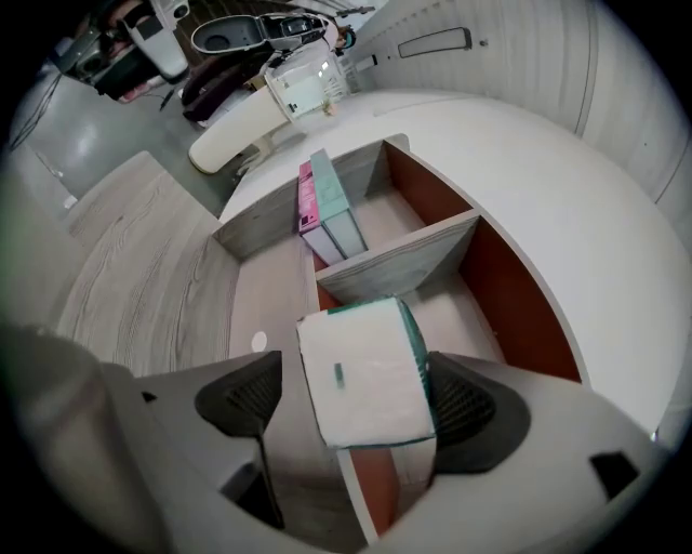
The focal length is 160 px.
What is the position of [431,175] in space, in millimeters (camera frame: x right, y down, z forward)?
(129, -155, 215)

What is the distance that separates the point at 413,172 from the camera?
0.268 meters

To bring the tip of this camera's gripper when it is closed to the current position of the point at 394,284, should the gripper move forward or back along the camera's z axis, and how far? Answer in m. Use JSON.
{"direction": "forward", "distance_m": 0.123}

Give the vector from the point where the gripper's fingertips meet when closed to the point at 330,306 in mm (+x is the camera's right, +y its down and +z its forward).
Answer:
(-15, -16, 84)

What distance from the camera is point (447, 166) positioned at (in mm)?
403

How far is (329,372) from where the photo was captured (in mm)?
82

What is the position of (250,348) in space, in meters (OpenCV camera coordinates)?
(-0.228, 0.170, 0.327)

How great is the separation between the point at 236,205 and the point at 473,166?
1159 mm

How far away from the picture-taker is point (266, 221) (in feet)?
1.396

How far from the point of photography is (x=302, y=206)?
8.35 inches

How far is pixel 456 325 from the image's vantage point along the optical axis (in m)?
0.223

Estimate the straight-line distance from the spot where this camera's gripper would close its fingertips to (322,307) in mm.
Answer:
70

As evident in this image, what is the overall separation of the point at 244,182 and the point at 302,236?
1.333 m

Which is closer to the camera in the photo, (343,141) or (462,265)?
(462,265)

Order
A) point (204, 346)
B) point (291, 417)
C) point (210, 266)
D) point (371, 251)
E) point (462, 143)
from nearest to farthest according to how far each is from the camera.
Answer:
point (371, 251)
point (291, 417)
point (204, 346)
point (210, 266)
point (462, 143)

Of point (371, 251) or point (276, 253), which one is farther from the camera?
point (276, 253)

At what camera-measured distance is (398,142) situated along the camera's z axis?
32.2 cm

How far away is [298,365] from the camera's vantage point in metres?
0.277

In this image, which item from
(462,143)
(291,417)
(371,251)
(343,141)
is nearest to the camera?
(371,251)

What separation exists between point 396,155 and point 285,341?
45.7 centimetres

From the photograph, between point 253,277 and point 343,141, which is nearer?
point 253,277

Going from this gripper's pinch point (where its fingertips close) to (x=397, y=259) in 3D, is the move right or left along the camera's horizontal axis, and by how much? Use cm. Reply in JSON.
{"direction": "right", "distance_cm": 6.2}

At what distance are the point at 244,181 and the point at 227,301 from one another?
1167 millimetres

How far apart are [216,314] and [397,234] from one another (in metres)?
0.486

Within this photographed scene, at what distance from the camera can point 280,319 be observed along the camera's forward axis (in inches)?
13.32

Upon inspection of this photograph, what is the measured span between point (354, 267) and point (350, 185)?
320 mm

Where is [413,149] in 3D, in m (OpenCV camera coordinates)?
(0.242, -0.472, 0.502)
